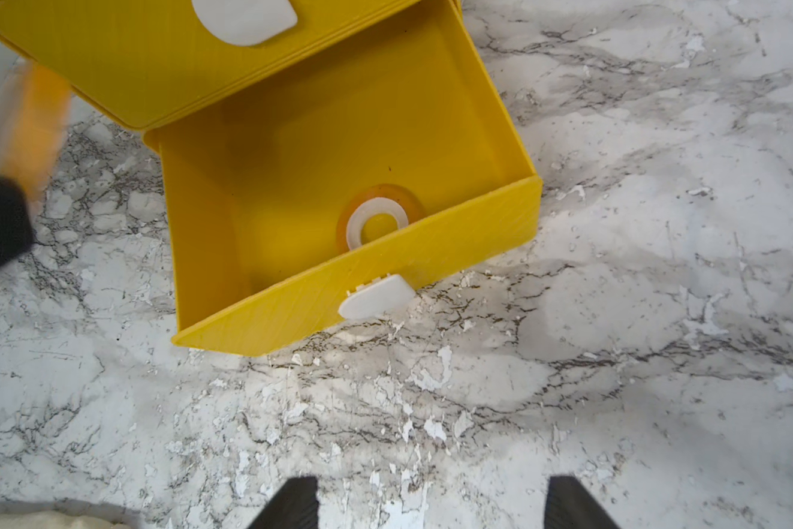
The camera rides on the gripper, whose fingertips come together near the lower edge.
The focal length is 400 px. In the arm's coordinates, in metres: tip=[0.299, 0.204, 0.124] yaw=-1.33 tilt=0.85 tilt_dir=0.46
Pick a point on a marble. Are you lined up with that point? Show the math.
Marble: pixel (726, 345)
Spot straight below the gripper: (476, 471)
Gap right in the image ~ 0.120 m
Gap up in the image ~ 0.054 m
Image right, in the arm's axes = (cos(yaw), sin(yaw)) = (cos(-1.33), sin(-1.33)) = (0.238, -0.971)
Image up, in the arm's axes = (-sin(yaw), cos(yaw)) = (0.971, 0.238)
Move = gap right * image right + gap up * image up = 0.120 * (0.238, -0.971) + 0.054 * (0.971, 0.238) = (0.081, -0.104) m
Target = tip + move = (0.299, 0.204) + (0.081, -0.104) = (0.380, 0.100) m
Distance to move = sqrt(0.081**2 + (-0.104)**2) = 0.132 m
Lined up (within 0.02 m)? 0.132 >= 0.02, so no
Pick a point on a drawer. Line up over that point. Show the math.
Drawer: pixel (386, 110)
Spot straight below the gripper: (476, 471)
Gap right in the image ~ -0.050 m
Gap up in the image ~ 0.205 m
Image right, in the arm's axes = (cos(yaw), sin(yaw)) = (cos(-1.33), sin(-1.33)) = (0.238, -0.971)
Image up, in the arm's axes = (-sin(yaw), cos(yaw)) = (0.971, 0.238)
Move = gap right * image right + gap up * image up = -0.050 * (0.238, -0.971) + 0.205 * (0.971, 0.238) = (0.187, 0.097) m
Target = tip + move = (0.299, 0.204) + (0.187, 0.097) = (0.486, 0.301) m
Distance to move = sqrt(0.187**2 + 0.097**2) = 0.211 m
Lined up to begin with (within 0.02 m)? 0.211 >= 0.02, so no
